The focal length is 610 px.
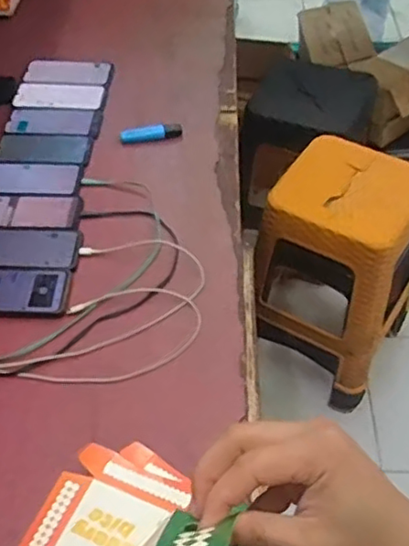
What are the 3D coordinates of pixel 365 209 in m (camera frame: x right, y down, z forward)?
(0.339, -0.132, 1.308)

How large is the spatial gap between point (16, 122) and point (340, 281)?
28.95 inches

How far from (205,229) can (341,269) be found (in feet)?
1.549

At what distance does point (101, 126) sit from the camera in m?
1.107

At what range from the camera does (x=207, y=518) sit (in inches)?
10.90

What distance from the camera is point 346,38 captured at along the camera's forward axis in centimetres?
213.3

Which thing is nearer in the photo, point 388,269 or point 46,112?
point 46,112

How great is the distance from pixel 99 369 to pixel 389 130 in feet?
5.115

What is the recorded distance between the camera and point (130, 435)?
693 mm

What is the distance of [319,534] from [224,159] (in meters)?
0.814

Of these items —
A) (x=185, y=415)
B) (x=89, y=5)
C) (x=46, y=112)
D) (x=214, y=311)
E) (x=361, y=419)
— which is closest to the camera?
(x=185, y=415)

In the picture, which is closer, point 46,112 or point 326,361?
point 46,112

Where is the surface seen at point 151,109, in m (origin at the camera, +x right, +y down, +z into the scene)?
(-0.093, -0.285, 1.080)

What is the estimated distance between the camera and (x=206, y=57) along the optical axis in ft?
3.989

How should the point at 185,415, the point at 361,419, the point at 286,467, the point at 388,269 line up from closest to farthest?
the point at 286,467 → the point at 185,415 → the point at 388,269 → the point at 361,419

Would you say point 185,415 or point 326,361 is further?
point 326,361

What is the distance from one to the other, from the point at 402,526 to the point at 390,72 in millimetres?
1846

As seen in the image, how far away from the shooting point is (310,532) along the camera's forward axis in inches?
10.83

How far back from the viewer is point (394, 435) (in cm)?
167.0

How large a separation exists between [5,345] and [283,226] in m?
0.701

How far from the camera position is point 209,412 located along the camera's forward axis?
0.717 m

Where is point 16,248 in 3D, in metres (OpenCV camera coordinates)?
(-0.279, -0.036, 0.898)

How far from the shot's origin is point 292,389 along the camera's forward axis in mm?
1584
